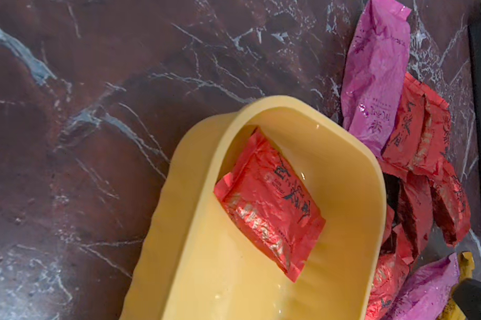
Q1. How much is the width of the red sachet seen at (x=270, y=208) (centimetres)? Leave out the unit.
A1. 5

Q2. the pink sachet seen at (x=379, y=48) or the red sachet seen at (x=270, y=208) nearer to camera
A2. red sachet

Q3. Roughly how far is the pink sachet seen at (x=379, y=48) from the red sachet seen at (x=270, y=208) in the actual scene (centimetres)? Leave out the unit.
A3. 17

